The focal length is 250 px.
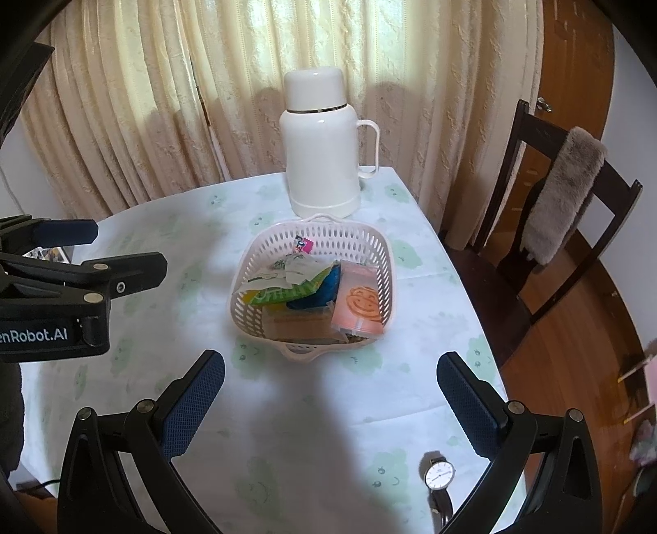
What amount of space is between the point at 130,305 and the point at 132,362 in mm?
113

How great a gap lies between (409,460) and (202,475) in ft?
0.715

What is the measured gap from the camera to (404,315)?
0.978ft

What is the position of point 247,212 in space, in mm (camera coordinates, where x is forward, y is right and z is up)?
(449, -155, 124)

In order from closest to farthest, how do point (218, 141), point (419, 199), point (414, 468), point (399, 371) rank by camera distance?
point (414, 468), point (399, 371), point (218, 141), point (419, 199)

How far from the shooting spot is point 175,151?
73.7 centimetres

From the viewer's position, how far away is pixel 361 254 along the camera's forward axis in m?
0.320

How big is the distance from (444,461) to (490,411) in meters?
0.186

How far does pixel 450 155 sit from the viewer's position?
0.886 meters

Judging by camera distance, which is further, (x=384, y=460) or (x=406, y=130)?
(x=406, y=130)

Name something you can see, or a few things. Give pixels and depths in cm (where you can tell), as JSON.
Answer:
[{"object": "tan packet", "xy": [302, 325], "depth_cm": 23.0}, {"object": "grey furry cover", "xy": [563, 197]}, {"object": "small pink wrapper", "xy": [303, 245], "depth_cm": 31.9}, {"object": "handle", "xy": [377, 145], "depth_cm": 33.9}, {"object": "white perforated plastic basket", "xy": [314, 288], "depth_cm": 22.5}]

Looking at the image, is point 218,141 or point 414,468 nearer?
point 414,468

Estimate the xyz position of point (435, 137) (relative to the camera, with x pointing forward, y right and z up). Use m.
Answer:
(0.848, 0.430, 0.572)

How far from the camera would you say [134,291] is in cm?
9.2

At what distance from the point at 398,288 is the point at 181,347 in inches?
11.77

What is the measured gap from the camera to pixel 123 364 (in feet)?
0.868

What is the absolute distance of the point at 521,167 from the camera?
3.403 ft

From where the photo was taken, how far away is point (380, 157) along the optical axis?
0.976 m
